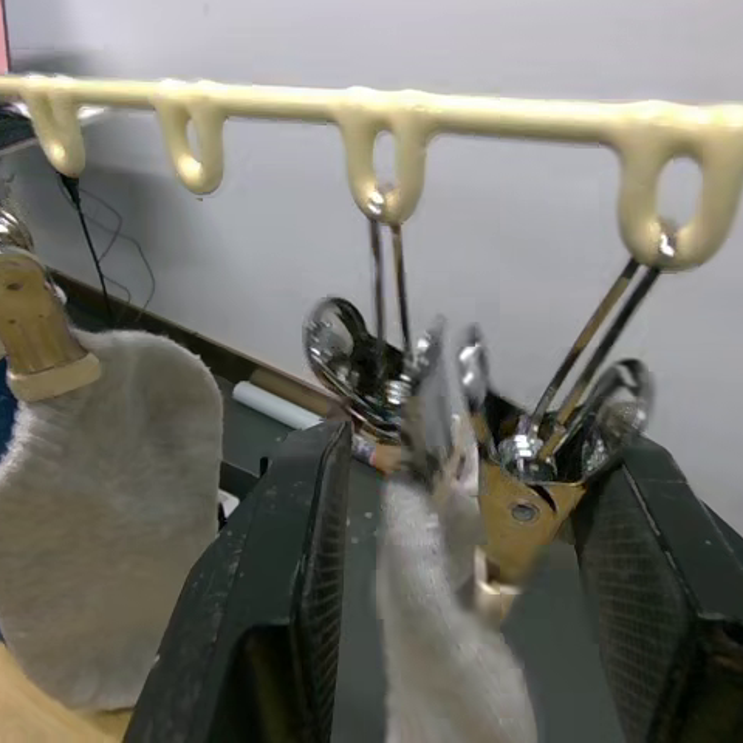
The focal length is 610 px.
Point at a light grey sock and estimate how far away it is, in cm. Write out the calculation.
Pixel: (82, 534)
Edges: (1, 628), (221, 399)
Apparent span = √((221 − 1)² + (628 − 399)²) = 318 px
Actual span ≈ 9.8 cm
Depth = focal length × actual span / apparent span = 610 × 9.8 / 318 = 18.8 cm
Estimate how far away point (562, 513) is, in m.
0.09
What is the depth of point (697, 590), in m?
0.06
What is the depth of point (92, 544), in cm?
18.9
